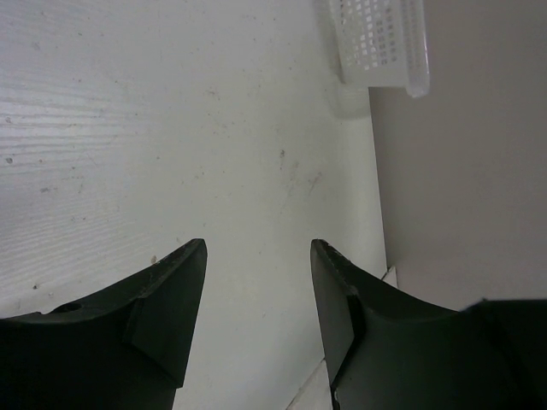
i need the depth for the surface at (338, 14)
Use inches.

Approximately 19.9 in.

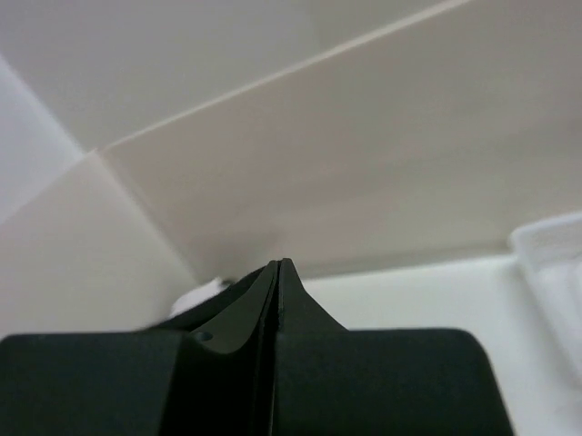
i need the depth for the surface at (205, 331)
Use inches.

Approximately 3.1 in.

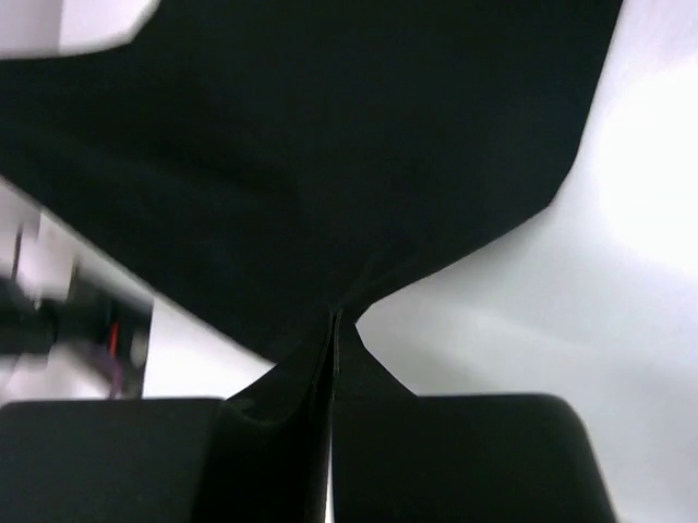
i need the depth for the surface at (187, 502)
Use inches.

Approximately 1.2 in.

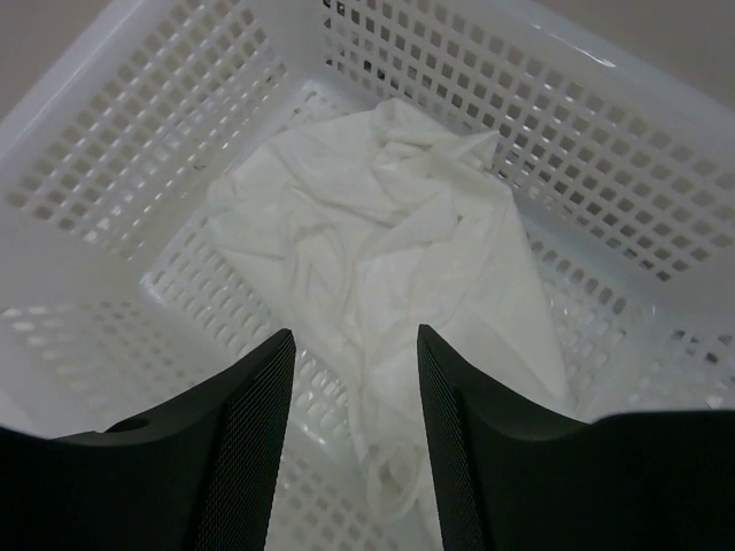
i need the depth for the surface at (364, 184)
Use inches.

Approximately 10.9 in.

